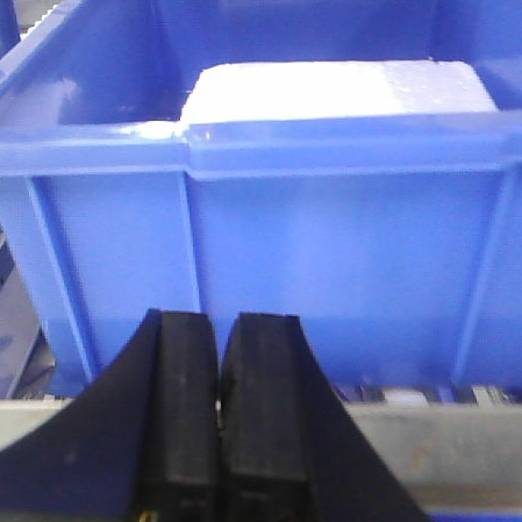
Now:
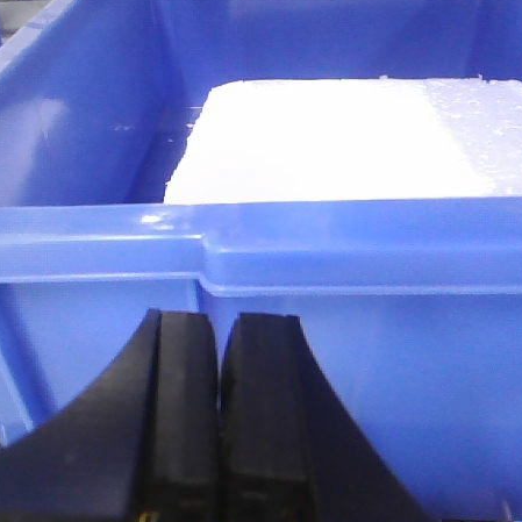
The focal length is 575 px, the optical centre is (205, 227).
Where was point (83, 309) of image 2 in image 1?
[103, 203]
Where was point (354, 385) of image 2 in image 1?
[295, 262]
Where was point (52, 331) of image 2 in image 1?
[81, 223]
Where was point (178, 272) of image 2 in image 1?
[170, 165]
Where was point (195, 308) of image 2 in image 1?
[181, 196]
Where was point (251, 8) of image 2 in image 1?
[239, 3]
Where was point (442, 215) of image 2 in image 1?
[340, 125]
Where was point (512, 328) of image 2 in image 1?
[398, 212]
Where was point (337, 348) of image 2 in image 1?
[281, 230]
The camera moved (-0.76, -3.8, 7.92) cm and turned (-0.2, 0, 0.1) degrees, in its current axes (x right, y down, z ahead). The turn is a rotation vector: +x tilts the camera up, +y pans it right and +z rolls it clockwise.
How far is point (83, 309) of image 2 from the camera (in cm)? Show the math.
Same point in image 1: (103, 203)
Lens distortion: small
Without the rotation = (103, 203) rotated by (0.2, 0, -0.1) degrees = (103, 201)
Parallax in y = 201 - 309 = -108 px
Pixels from centre = 201 - 227 = -26 px
Depth = (focal length * move down - pixels from centre * move ahead) / parallax = (575 * (-3.8) - (-26) * 7.92) / (-108) = (-2185 - (-205.92)) / (-108) = -1979.08 / (-108) = 18.3 cm
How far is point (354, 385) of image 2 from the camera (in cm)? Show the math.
Same point in image 1: (295, 262)
Lens distortion: small
Without the rotation = (295, 262) rotated by (0.2, 0, -0.1) degrees = (295, 260)
Parallax in y = 260 - 385 = -125 px
Pixels from centre = 260 - 227 = 33 px
Depth = (focal length * move down - pixels from centre * move ahead) / parallax = (575 * (-3.8) - 33 * 7.92) / (-125) = (-2185 - 261.36) / (-125) = -2446.36 / (-125) = 19.6 cm
